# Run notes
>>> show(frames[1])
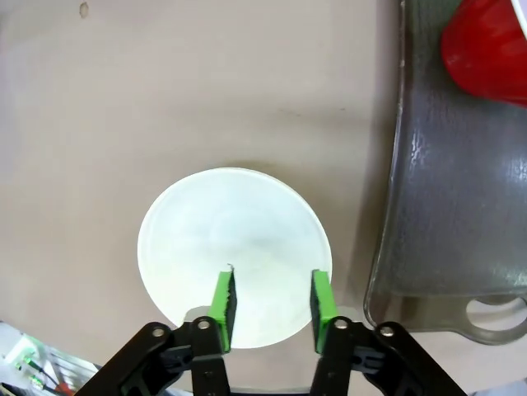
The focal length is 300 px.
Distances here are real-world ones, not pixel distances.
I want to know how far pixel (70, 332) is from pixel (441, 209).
36.8cm.

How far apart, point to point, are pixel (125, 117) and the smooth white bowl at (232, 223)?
10.9cm.

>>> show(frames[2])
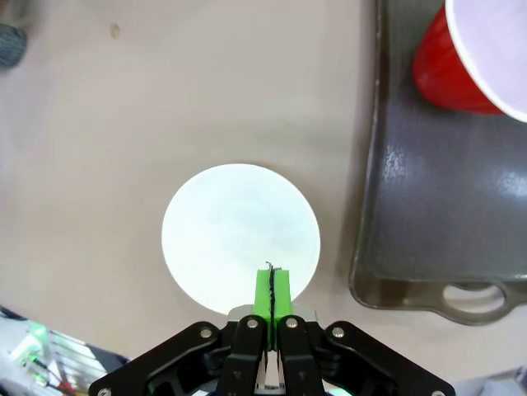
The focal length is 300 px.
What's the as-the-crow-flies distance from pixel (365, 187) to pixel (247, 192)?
8.8cm.

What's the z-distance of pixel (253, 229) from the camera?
20.5cm.

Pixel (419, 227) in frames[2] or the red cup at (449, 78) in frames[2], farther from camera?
Pixel (419, 227) in frames[2].

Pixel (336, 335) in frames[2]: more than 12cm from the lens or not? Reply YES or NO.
NO.

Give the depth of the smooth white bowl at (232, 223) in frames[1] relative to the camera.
18.7cm.

